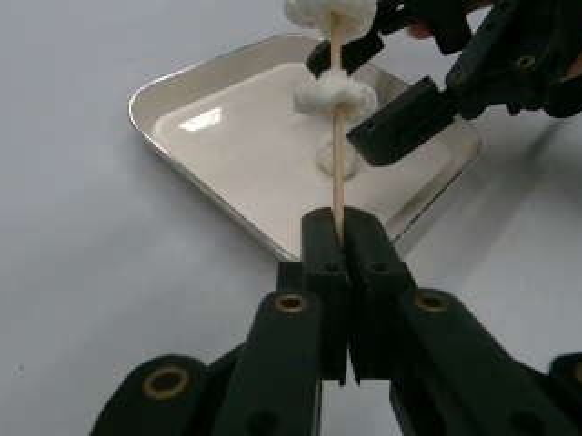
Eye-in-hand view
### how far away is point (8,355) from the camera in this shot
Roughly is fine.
Point (8,355) sits about 0.13 metres away.

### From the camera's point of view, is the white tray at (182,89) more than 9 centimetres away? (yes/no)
yes

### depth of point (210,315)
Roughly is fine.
I'd say 0.15 metres.

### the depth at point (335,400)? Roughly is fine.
Maybe 0.14 metres.

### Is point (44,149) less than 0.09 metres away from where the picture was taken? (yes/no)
no

